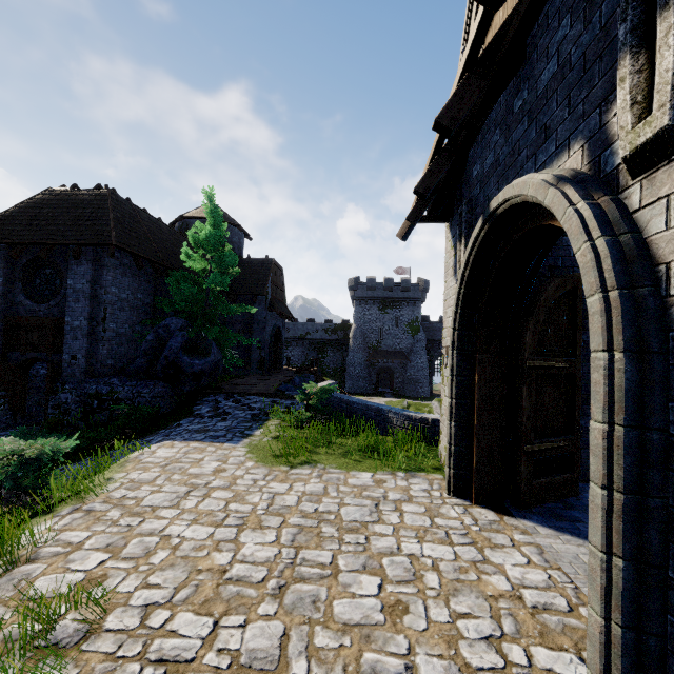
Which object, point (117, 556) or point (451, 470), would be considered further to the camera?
point (451, 470)

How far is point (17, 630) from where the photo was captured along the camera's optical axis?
2.60 m

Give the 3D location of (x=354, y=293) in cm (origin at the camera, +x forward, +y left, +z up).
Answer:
(4997, -258, 648)

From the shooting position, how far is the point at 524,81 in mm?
3637

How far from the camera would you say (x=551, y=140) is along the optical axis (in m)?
3.06

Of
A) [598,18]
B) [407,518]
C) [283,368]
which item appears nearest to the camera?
[598,18]

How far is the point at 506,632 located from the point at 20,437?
1290 centimetres

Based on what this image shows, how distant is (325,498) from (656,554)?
3.89m

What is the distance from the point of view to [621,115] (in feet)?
6.70

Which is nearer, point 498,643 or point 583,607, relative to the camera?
point 498,643

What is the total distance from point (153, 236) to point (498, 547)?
747 inches

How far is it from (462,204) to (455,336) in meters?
2.13

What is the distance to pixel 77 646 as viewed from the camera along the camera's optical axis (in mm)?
2449

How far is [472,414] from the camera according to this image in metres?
5.12

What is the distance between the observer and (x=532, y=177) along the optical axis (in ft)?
9.66

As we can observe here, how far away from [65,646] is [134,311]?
593 inches

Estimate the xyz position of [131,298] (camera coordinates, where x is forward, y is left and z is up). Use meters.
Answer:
(15.01, 9.17, 1.71)

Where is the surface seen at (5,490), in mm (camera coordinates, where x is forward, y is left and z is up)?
(4941, 4856, -2247)

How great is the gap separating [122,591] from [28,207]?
60.5ft

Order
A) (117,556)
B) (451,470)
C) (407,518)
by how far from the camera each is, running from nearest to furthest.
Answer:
(117,556) → (407,518) → (451,470)

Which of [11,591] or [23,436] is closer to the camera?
[11,591]

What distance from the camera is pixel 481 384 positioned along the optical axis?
4965 mm

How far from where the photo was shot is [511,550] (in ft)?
12.5
